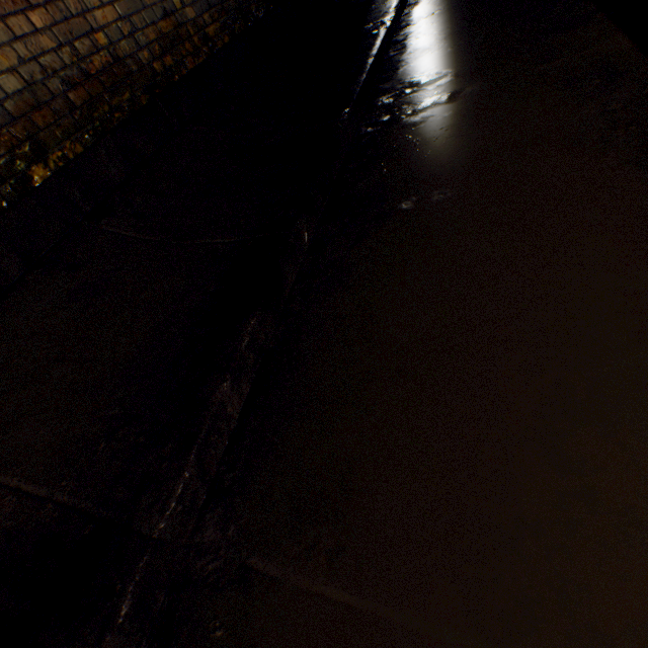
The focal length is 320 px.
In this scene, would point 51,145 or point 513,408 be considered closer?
point 513,408

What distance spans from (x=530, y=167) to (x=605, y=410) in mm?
1056

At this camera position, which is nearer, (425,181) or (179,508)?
(179,508)

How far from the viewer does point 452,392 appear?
0.88 m

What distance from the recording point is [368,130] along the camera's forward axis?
2.28 meters

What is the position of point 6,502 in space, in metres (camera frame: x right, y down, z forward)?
(-1.04, 0.58, 1.06)

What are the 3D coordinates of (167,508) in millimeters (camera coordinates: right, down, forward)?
(-427, 504, 884)

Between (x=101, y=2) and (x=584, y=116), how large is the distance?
10.2ft

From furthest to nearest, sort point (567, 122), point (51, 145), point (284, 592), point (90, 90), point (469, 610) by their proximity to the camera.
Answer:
point (90, 90) > point (51, 145) > point (567, 122) > point (284, 592) > point (469, 610)

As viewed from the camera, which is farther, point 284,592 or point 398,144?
point 398,144

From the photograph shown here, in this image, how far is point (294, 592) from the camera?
745mm

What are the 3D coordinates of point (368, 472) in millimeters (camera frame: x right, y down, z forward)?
(115, 386, 844)

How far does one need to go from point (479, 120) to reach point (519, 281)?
1.21m

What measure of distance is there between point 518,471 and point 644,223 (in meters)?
0.85

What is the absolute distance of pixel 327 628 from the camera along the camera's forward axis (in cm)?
68

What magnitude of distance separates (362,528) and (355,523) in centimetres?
2

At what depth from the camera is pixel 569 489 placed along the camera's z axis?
662mm

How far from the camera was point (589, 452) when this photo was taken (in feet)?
2.25

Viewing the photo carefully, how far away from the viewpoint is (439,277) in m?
1.16

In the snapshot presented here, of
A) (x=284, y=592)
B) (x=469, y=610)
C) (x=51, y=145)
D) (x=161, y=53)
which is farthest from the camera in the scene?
(x=161, y=53)

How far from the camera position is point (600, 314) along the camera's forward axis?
2.80ft

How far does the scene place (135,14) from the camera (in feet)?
8.10

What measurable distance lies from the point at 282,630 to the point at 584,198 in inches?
60.3
